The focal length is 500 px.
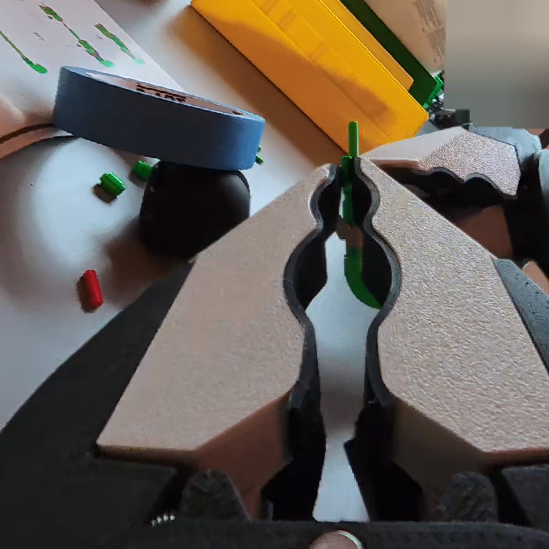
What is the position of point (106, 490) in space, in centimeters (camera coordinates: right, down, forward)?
(-1.9, 2.5, 6.8)

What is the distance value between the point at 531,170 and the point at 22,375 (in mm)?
214

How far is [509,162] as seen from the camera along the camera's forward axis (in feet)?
0.671

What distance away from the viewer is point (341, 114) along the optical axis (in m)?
0.554

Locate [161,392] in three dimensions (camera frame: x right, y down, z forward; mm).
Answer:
(-15, 16, 78)

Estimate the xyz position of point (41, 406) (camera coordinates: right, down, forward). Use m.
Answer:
(-0.031, 0.017, 0.079)

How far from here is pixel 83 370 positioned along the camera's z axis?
0.083 m

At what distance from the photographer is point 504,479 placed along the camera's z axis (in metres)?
0.061

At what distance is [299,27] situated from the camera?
510 millimetres

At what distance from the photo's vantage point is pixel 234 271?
9.7 cm

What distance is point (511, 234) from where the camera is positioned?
222 mm

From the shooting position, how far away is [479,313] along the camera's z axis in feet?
0.265

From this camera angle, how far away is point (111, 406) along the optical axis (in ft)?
0.253
